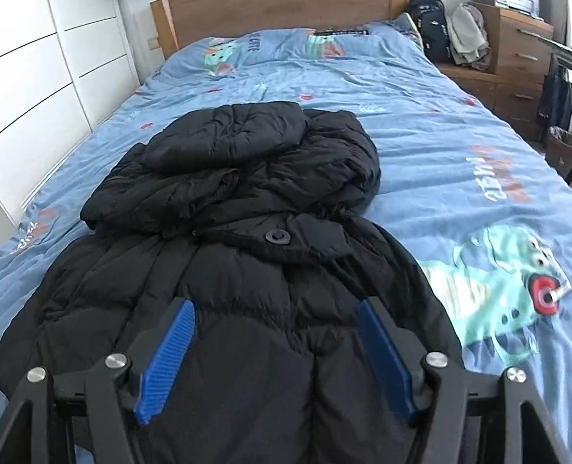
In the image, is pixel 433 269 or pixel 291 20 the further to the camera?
pixel 291 20

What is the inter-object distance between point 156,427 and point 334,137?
45.8 cm

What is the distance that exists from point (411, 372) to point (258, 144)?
382 mm

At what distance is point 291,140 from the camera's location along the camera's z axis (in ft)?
1.407

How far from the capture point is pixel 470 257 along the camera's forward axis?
0.349 metres

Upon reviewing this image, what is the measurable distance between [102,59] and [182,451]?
6.168 ft

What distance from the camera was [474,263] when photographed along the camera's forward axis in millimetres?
341

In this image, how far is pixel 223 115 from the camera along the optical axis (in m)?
0.515

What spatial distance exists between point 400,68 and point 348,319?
112.7 cm

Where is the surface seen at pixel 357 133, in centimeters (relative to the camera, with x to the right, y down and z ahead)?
(11.9, -16.2, 46.5)

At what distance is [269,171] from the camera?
0.403 metres

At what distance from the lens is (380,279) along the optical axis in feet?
0.986

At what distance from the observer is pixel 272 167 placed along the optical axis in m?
0.404

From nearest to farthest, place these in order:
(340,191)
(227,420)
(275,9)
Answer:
(227,420), (340,191), (275,9)

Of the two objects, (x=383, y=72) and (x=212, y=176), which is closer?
(x=212, y=176)

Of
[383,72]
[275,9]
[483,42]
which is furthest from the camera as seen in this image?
[275,9]

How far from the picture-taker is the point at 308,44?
120.9cm

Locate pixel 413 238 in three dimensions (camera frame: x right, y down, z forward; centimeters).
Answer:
(17.6, 1.0, 38.4)

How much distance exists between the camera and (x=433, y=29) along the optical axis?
47.53 inches

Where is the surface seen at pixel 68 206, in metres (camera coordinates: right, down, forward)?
(-0.542, -0.060, 0.596)

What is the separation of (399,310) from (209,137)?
0.343 m

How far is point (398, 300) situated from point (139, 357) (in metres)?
0.260

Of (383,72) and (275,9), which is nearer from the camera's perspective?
(383,72)
